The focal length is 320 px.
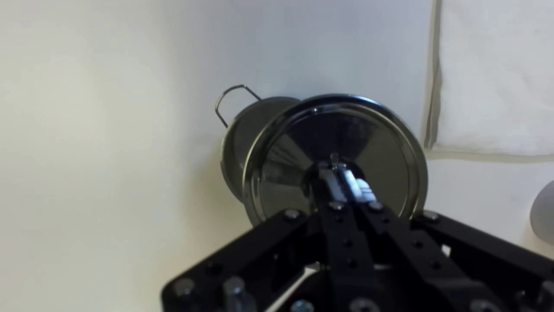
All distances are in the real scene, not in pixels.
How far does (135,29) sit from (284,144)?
20.0 cm

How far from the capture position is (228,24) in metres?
0.286

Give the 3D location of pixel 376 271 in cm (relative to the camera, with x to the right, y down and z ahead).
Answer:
(2.8, 3.2, 8.9)

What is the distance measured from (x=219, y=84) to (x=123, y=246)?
20.2 centimetres

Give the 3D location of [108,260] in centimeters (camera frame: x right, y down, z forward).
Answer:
(-18.4, 11.2, 34.5)

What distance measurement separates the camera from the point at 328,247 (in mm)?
97

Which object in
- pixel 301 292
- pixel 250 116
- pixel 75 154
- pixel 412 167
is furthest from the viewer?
pixel 75 154

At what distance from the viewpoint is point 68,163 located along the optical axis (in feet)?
1.048

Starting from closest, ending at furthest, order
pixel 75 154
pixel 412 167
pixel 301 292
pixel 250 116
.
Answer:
pixel 301 292, pixel 412 167, pixel 250 116, pixel 75 154

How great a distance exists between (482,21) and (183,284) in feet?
1.065

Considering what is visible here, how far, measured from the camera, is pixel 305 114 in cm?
18.1

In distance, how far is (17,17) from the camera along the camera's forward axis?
0.288 m

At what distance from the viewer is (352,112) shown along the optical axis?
18.1 cm

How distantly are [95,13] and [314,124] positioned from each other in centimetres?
23.8

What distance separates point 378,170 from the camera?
0.618ft

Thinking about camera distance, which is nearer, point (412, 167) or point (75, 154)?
point (412, 167)

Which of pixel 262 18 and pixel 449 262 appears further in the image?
pixel 262 18

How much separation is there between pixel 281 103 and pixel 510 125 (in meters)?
0.222

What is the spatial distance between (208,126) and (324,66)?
12.4 centimetres

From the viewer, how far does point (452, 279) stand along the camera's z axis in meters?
0.084

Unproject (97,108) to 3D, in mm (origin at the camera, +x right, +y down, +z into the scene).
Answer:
(-173, -47, 305)

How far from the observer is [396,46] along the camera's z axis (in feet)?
0.952

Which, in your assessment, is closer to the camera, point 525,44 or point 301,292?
point 301,292
